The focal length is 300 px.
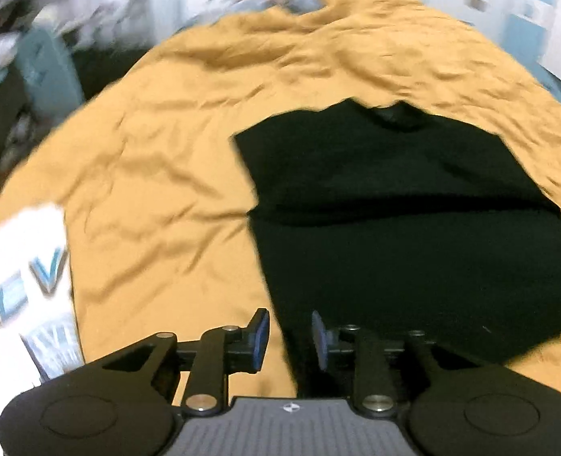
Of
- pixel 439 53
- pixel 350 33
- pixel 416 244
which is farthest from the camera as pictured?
pixel 350 33

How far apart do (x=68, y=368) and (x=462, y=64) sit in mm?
1012

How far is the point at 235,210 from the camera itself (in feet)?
1.128

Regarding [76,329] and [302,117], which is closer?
[76,329]

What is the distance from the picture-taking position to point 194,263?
0.961ft

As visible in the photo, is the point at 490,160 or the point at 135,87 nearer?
the point at 490,160

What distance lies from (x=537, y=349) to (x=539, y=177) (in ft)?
1.335

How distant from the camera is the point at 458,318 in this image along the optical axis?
0.225 metres

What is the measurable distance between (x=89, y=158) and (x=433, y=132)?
1.998ft

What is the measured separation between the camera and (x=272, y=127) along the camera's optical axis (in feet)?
1.484

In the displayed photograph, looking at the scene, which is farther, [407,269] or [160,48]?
[160,48]

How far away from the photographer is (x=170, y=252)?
301 mm

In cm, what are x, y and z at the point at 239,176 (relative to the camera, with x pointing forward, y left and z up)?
(38.9, 5.4, 6.9)

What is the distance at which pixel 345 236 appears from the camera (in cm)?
30.4

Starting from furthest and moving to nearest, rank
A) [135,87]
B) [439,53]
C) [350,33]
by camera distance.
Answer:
[350,33] > [439,53] > [135,87]

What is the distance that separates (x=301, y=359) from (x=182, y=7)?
199.3 centimetres

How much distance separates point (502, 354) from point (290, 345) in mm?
192

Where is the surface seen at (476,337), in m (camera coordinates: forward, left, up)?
(0.209, -0.172, -0.095)

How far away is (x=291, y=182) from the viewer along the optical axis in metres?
0.359

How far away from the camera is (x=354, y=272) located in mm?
268

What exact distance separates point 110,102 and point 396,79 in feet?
2.158

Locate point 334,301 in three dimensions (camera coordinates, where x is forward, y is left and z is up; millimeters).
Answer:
(244, -45, -62)

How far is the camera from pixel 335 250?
0.288 metres
